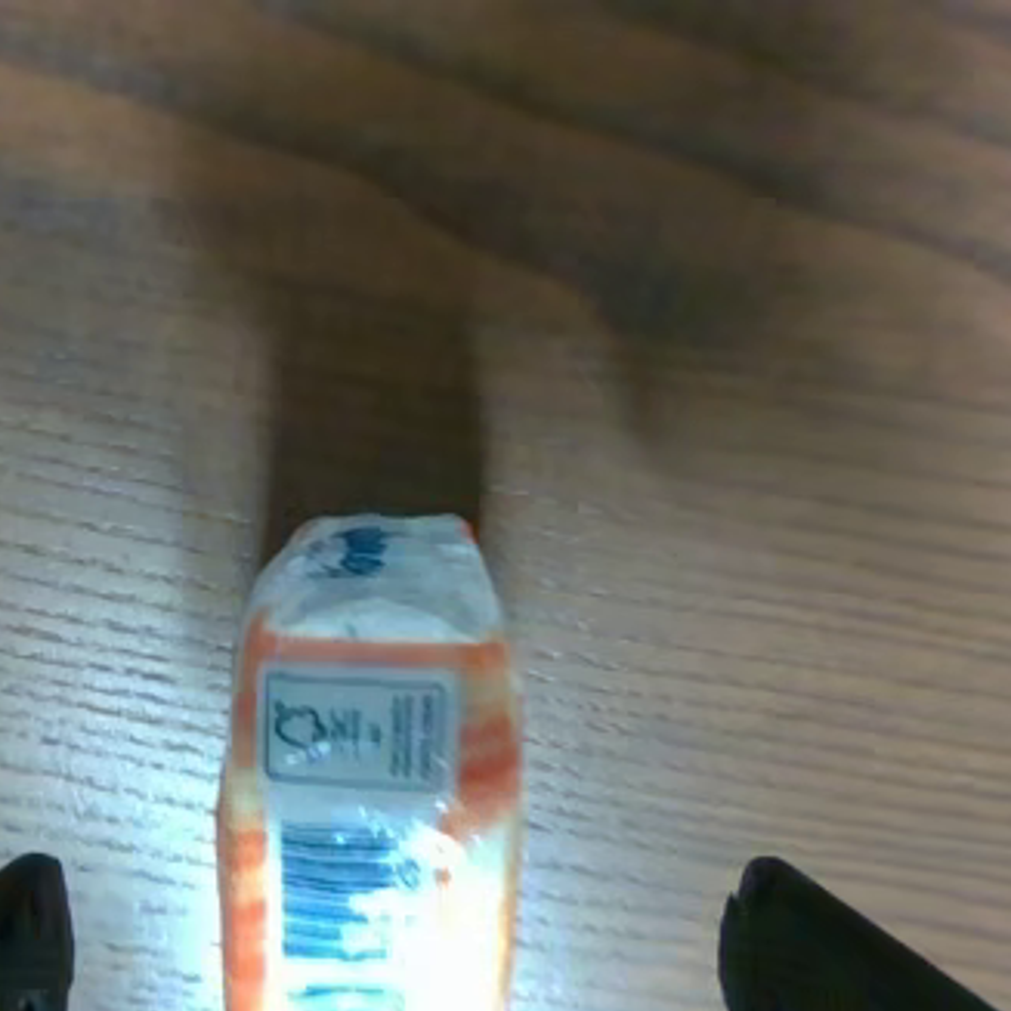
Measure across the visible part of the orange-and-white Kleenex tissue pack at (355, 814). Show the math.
Real size ≈ 2.9 cm
Opposite edges: (221, 814), (520, 814)
Size in pixels = 520 − 221 = 299 px
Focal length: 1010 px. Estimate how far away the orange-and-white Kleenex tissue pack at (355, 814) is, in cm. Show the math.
Depth = focal length × real size ÷ size in pixels = 1010 × 2.9 ÷ 299 = 9.8 cm
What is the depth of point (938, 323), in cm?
13.5
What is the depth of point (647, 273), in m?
0.133
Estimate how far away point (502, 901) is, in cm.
10.0
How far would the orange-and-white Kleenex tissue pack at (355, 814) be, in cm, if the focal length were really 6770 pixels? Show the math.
Depth = focal length × real size ÷ size in pixels = 6770 × 2.9 ÷ 299 = 65.7 cm
